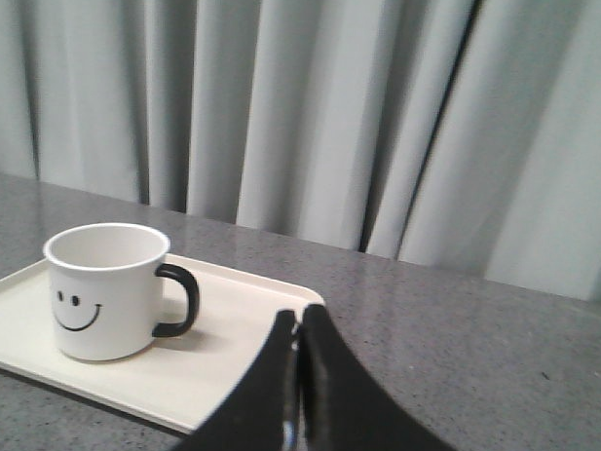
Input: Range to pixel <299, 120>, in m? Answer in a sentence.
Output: From the viewpoint of this photo, pixel <299, 120> is 0.658 m away.
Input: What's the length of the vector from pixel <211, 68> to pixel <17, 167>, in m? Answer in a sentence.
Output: In the real scene, pixel <211, 68> and pixel <17, 167> are separated by 0.390 m, point to point.
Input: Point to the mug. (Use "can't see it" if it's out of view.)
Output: <103, 292>
